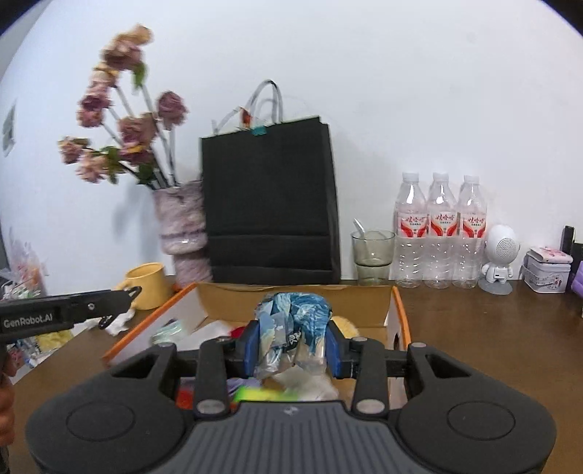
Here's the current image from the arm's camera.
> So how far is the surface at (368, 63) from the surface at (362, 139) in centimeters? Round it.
17
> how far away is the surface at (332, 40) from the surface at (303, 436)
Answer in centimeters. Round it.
63
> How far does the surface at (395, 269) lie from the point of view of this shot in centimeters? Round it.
51
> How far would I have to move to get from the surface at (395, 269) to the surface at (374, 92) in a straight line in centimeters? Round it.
36
